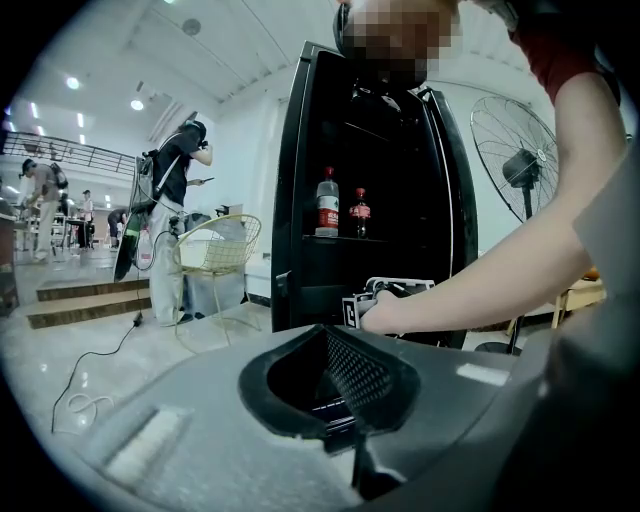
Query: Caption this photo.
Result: A person reaches in front of an open black cabinet holding two bottles while others work in the room behind.
Query: Please report the distance between the lens and point column 235, row 334. Measure in centimetres.
Result: 81.7
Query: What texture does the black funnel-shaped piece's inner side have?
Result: A grid of small dots
Query: As seen in the photo, which lies farther from the camera: the black fridge at column 379, row 180 or point column 201, row 238?
Result: point column 201, row 238
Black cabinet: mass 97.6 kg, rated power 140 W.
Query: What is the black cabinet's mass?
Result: The black cabinet's mass is 97.6 kg.
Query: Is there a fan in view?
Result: Yes, on the right.
Query: What depth would a depth sensor at the camera report for point column 281, row 246? Measure in centimetres.
Result: 17.5
